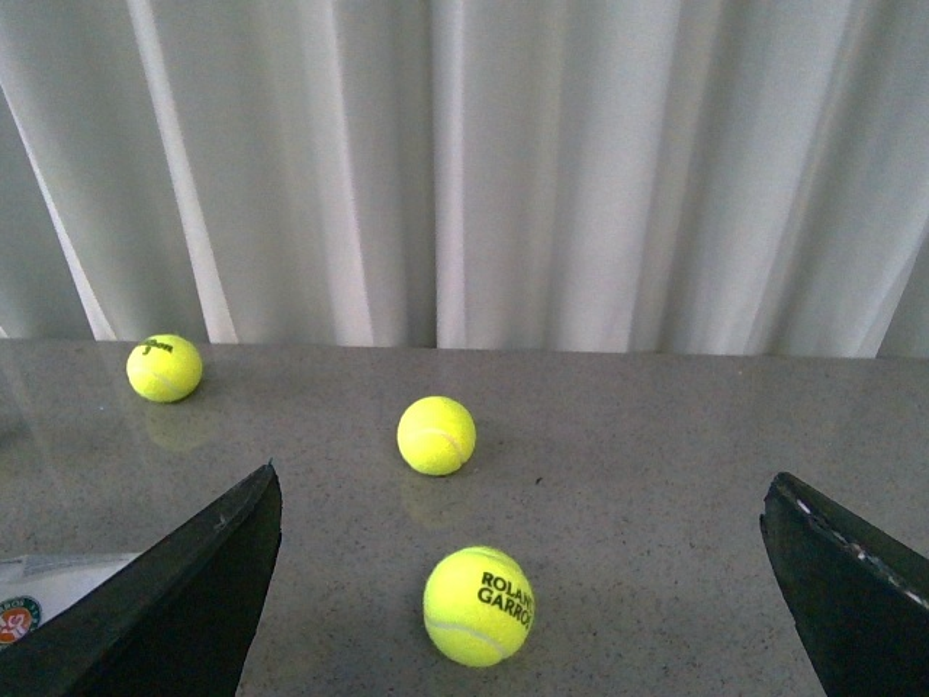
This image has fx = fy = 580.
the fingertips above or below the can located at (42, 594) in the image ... above
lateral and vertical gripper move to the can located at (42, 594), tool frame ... left by 29.9 cm and down by 27.0 cm
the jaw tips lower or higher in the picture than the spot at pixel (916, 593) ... higher
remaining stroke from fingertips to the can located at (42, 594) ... 18.2 cm
